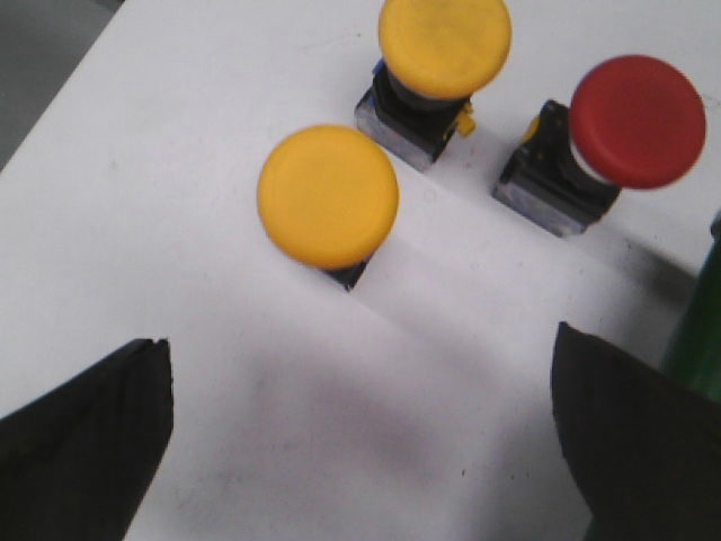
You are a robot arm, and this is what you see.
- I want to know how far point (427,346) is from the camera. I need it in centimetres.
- approximately 21.6 cm
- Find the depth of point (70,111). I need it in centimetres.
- approximately 22.3 cm
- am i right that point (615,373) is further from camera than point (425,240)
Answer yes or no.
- no
